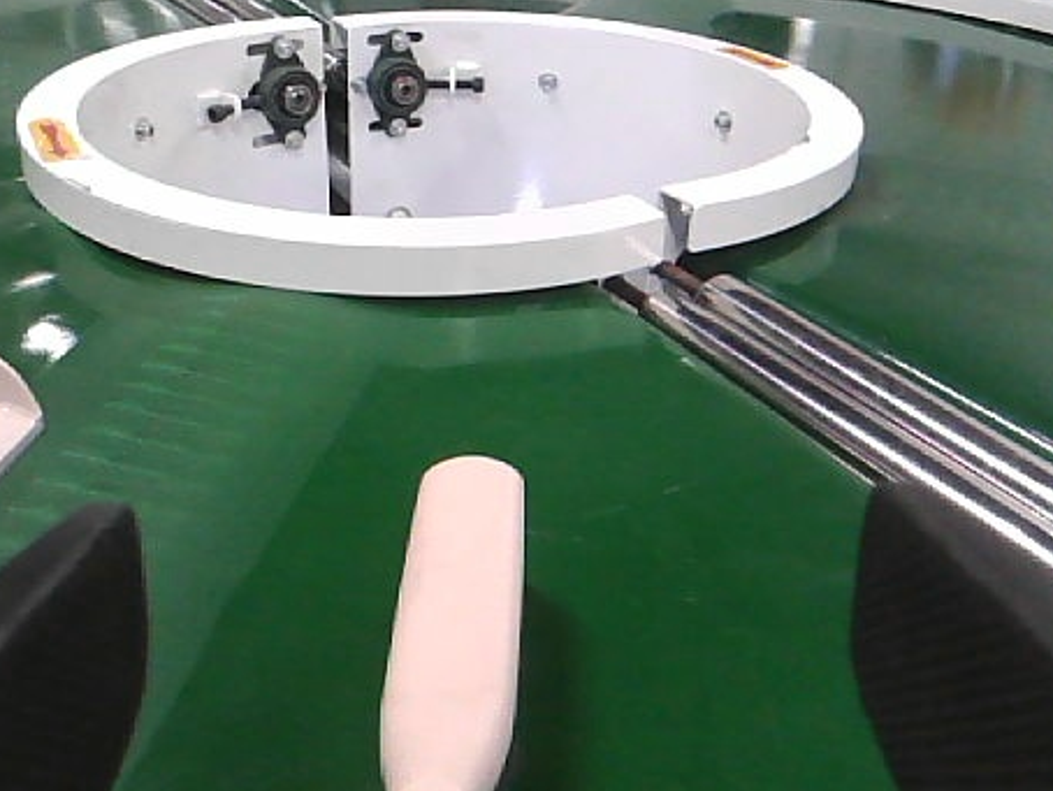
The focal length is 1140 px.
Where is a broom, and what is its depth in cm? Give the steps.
Location: (453, 655)
Opposite edges: (388, 666), (517, 675)
Apparent span = √((517 − 388)² + (675 − 666)²) = 129 px
Actual span ≈ 3.7 cm
Depth = focal length × actual span / apparent span = 1140 × 3.7 / 129 = 32.7 cm
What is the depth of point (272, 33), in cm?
107.7
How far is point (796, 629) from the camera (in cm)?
42.7
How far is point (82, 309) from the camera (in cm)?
63.7
